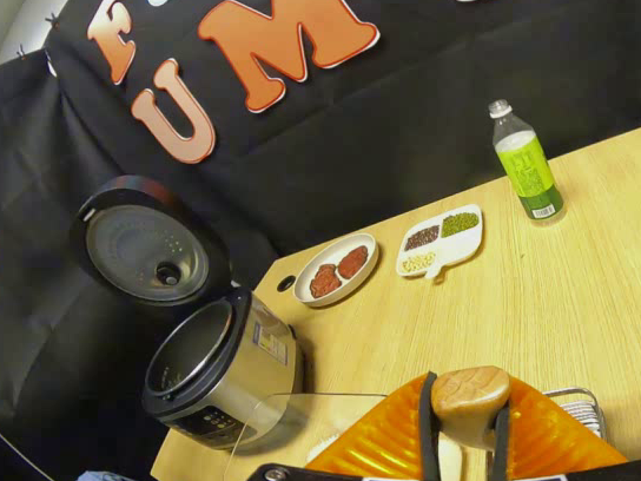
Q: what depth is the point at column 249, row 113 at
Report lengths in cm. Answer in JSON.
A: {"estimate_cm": 84.8}
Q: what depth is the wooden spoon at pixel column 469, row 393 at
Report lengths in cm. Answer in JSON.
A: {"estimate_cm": 10.6}
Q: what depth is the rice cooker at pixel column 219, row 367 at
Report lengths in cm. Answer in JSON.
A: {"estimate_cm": 40.5}
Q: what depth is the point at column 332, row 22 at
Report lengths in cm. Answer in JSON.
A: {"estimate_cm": 62.2}
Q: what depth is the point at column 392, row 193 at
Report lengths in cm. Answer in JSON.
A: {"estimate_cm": 83.4}
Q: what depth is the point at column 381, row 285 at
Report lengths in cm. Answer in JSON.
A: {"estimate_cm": 63.7}
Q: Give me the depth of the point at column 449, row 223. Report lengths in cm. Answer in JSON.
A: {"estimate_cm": 62.8}
